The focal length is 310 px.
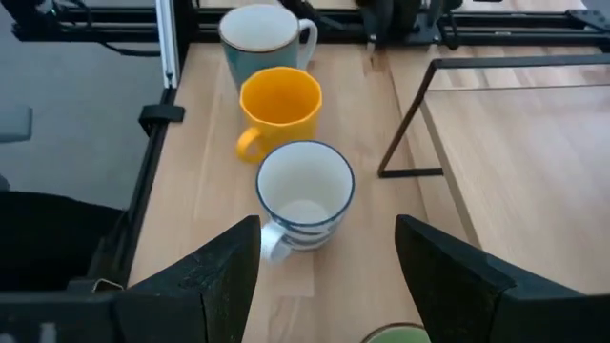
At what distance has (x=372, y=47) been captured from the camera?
51.5cm

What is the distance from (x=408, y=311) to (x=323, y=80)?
0.342m

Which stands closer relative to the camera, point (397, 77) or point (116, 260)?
point (116, 260)

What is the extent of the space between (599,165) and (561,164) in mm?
29

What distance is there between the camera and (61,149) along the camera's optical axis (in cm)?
143.5

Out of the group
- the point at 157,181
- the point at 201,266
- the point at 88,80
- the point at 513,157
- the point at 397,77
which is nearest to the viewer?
the point at 201,266

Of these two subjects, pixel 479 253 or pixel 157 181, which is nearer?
pixel 479 253

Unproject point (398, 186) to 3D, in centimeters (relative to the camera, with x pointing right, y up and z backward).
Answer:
(12.1, -1.6, -39.2)

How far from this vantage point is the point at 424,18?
20.68 inches

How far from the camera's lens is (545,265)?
0.195m

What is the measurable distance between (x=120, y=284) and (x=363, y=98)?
390 millimetres

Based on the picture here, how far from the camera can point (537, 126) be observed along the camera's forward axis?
25.6 centimetres

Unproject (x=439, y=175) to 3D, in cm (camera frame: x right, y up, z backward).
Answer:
(17.8, -0.3, -40.2)

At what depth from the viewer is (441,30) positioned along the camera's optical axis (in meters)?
0.526

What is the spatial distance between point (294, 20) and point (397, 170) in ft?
0.738

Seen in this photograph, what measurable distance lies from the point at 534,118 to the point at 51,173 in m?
1.717

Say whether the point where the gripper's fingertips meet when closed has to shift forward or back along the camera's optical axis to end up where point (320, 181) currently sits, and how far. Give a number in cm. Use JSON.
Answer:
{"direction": "forward", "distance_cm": 17.9}

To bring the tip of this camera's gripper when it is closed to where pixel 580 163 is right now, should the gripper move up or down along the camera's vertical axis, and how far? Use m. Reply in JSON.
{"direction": "up", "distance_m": 0.026}

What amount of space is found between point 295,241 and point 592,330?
0.248 m

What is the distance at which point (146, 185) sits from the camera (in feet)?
1.246

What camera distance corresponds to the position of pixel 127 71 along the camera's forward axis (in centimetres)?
170.8

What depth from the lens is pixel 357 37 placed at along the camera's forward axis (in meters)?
0.528

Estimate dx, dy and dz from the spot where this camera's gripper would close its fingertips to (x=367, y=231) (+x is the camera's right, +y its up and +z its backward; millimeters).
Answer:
(64, -48, -249)

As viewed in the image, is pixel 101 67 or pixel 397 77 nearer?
pixel 397 77

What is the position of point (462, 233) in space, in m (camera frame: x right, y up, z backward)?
(0.187, -0.071, -0.361)

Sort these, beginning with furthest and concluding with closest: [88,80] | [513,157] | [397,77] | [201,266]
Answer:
[88,80] > [397,77] > [513,157] > [201,266]

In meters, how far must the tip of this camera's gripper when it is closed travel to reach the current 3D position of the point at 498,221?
0.160
